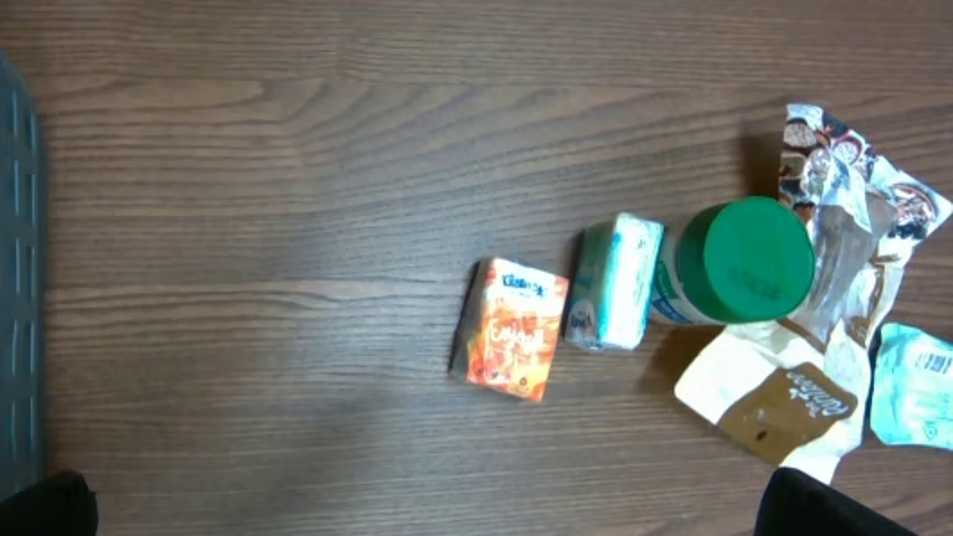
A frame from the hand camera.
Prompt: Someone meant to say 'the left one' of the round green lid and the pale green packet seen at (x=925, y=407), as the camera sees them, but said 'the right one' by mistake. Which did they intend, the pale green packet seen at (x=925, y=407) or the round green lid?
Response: the round green lid

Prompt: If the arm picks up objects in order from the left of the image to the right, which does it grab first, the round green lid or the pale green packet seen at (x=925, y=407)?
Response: the round green lid

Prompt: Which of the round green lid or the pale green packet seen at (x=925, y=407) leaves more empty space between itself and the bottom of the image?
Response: the round green lid

